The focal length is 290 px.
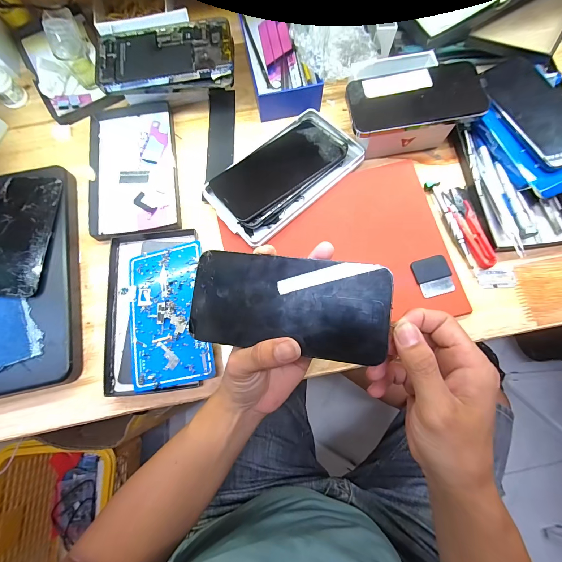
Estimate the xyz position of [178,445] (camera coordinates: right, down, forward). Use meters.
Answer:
(-0.099, 0.158, 0.278)

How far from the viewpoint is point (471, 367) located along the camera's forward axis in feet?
0.656

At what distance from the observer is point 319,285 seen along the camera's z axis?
0.752 ft

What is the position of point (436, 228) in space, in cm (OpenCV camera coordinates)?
(18.0, -6.0, 33.3)

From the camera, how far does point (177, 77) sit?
0.326 meters

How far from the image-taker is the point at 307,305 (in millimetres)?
229

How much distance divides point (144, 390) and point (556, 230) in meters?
0.489

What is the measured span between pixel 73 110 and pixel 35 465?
0.774 m

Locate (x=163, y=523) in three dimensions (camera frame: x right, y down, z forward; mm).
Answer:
(-107, 220, 262)

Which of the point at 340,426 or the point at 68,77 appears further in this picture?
the point at 340,426

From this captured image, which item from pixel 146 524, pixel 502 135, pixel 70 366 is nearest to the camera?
pixel 146 524

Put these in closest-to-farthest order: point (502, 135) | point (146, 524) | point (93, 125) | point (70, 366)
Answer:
1. point (146, 524)
2. point (70, 366)
3. point (502, 135)
4. point (93, 125)

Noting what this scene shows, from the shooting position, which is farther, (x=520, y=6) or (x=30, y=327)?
(x=520, y=6)

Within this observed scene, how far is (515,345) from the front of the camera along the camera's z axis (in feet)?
3.021

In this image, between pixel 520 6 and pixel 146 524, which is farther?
pixel 520 6

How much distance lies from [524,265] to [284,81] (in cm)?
37.5

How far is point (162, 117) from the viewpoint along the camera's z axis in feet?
1.256

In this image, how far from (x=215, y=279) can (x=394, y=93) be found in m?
0.284

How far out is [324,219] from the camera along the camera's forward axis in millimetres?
340

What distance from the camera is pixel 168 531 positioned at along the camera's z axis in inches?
10.48

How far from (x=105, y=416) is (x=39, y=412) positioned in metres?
0.074

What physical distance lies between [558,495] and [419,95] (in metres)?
1.152

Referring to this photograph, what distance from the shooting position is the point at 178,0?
0.420 m
